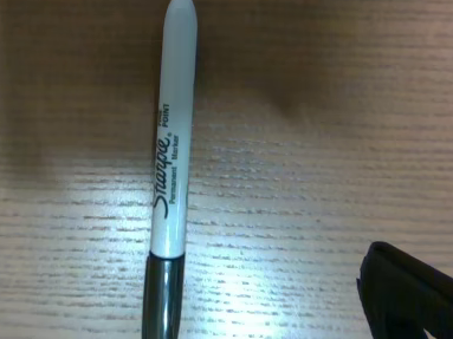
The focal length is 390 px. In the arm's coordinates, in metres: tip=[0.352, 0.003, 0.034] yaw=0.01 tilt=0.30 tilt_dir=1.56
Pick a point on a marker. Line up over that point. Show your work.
Marker: pixel (164, 266)
Going straight down, the gripper lands at: (168, 210)
Error right in the image ≈ -0.001 m
Error up in the image ≈ -0.021 m
Image right, in the arm's axes = (cos(yaw), sin(yaw)) = (cos(0.01), sin(0.01)) = (1.000, 0.010)
Image up, in the arm's axes = (-sin(yaw), cos(yaw)) = (-0.010, 1.000)
Move = error right × image right + error up × image up = -0.001 × (1.000, 0.010) + (-0.021) × (-0.010, 1.000) = (-0.001, -0.021) m
Target = tip + move = (0.352, 0.003) + (-0.001, -0.021) = (0.351, -0.018) m
Distance to move = √((-0.001)² + (-0.021)²) = 0.021 m
Already lined up (within 0.02 m)? 0.021 ≥ 0.02, so no
